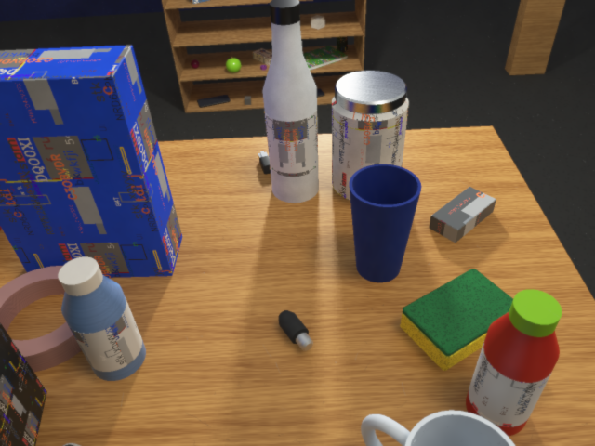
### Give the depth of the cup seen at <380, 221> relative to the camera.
About 46.6 centimetres

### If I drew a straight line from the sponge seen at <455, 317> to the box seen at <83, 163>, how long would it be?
About 35.9 centimetres

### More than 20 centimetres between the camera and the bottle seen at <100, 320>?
Yes

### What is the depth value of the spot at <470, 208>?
About 58.3 centimetres

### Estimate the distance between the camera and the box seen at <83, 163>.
About 45.6 centimetres

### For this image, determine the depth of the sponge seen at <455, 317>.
About 45.9 centimetres

